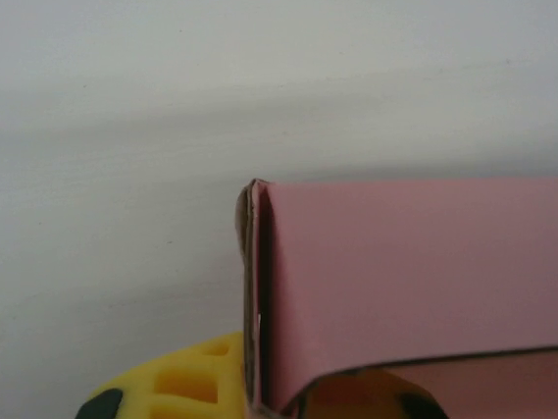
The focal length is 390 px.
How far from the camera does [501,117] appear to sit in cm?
19.8

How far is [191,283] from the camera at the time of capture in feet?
0.476

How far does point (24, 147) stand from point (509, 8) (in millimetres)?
290

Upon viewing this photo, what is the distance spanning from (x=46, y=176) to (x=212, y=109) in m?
0.081

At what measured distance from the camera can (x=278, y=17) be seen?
0.227 m

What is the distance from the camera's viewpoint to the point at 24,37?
0.674ft

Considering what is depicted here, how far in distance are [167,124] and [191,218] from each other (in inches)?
2.09

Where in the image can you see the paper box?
[419, 268]

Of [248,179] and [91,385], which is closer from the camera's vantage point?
[91,385]

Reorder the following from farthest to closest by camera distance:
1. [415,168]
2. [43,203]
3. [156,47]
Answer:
[156,47] > [415,168] > [43,203]

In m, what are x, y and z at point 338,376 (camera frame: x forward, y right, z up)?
(0.071, 0.011, -0.031)

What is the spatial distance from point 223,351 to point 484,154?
0.163 m

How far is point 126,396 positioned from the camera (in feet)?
0.204

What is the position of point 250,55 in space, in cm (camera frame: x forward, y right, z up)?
(20.9, -1.6, 8.4)

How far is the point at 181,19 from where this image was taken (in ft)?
0.723

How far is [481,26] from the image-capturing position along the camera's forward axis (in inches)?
9.21

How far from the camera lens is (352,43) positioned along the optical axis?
0.719 feet

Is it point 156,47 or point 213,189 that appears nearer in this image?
point 213,189
